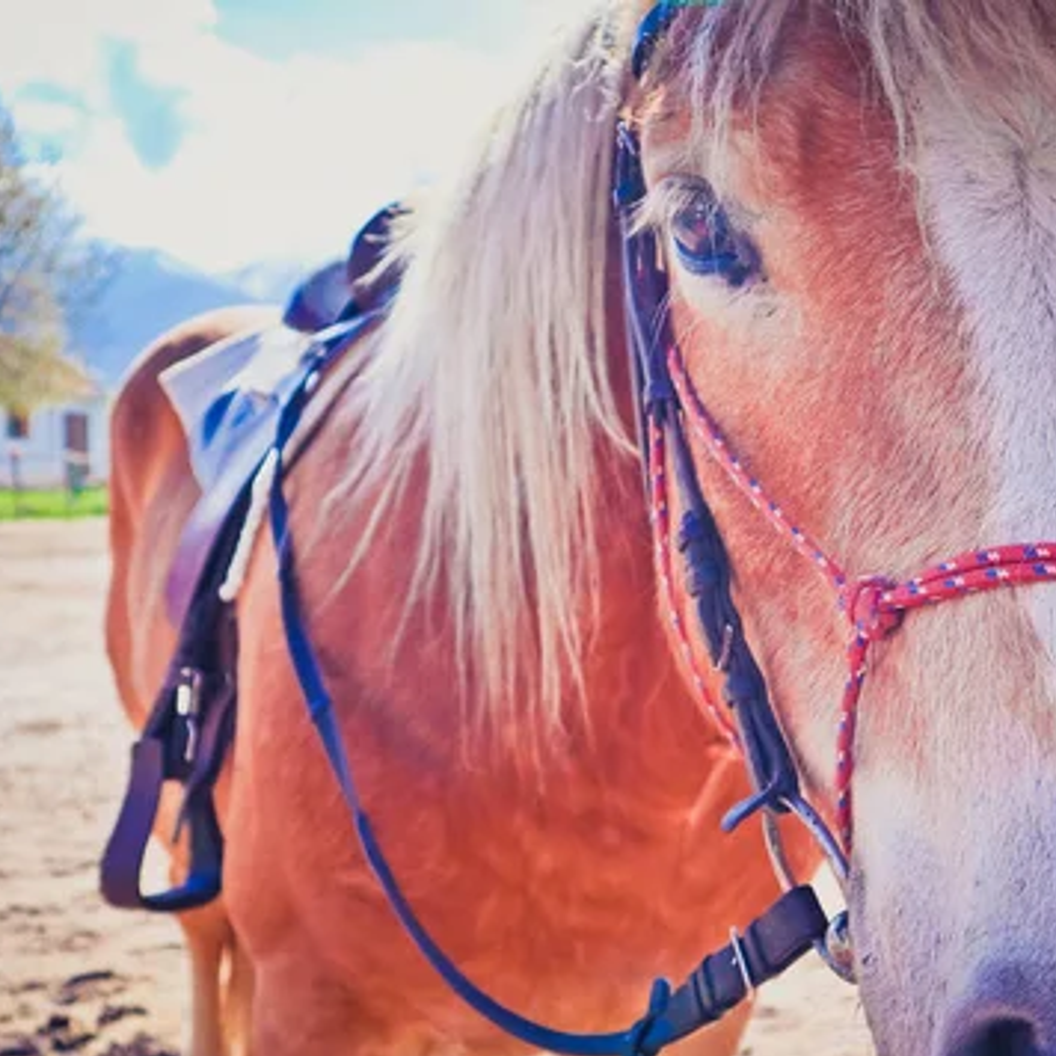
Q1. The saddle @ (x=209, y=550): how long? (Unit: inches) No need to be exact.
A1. Approx. 42 in.

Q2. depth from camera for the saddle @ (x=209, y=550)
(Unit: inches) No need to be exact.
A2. Approx. 68 in.

